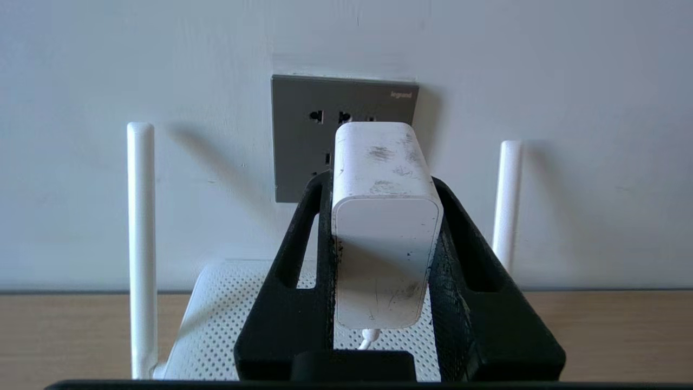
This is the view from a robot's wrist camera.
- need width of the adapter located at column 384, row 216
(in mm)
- Just about 29 mm.
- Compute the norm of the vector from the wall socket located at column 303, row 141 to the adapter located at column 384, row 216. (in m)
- 0.144 m or so.
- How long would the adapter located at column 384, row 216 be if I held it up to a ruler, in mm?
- Roughly 70 mm.
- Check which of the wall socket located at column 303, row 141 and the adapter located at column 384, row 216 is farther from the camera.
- the wall socket
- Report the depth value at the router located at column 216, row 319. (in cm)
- Approximately 25.2 cm.
